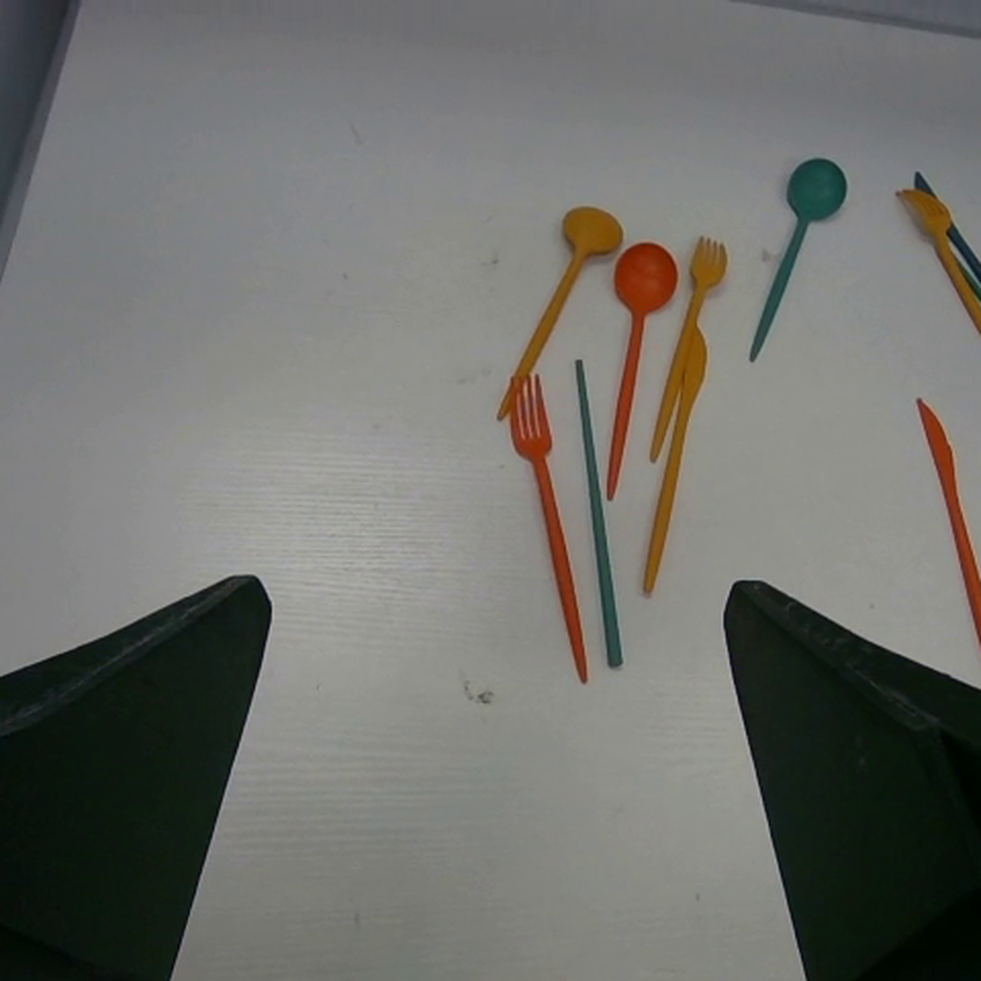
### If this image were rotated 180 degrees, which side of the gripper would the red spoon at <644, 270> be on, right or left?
left

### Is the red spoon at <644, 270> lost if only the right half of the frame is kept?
no

